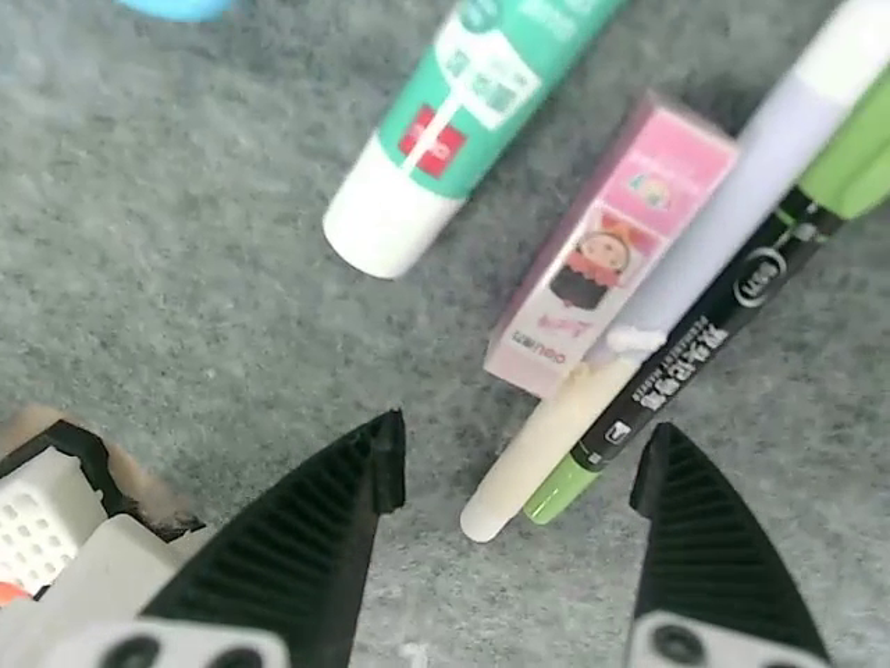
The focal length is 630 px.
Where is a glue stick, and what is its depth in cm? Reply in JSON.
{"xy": [459, 125], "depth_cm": 10.2}
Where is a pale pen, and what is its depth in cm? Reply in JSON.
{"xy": [666, 306], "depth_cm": 12.3}
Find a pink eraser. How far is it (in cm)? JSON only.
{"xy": [612, 266], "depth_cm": 11.6}
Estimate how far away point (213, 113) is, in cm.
12.8
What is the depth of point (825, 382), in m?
0.138
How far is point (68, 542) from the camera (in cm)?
19.4
